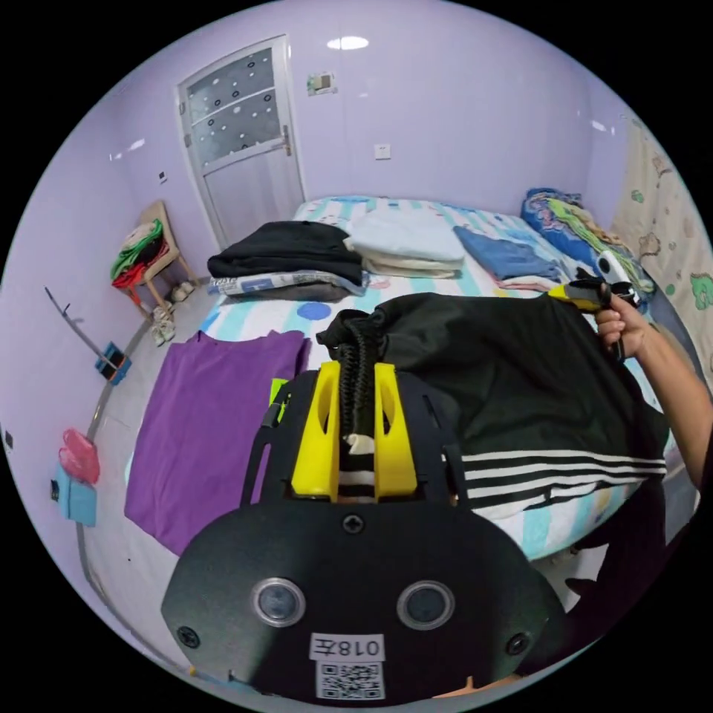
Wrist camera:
Could you tell me how far apart the spot at (x=245, y=194) and the spot at (x=228, y=438) really are? In cm, please.
Around 197.2 cm.
Pick the farther one: the spot at (x=436, y=183) or the spot at (x=184, y=424).
The spot at (x=436, y=183) is farther.
Which is closer to where the photo was taken from, the spot at (x=476, y=266) or the spot at (x=233, y=229)?
The spot at (x=476, y=266) is closest.
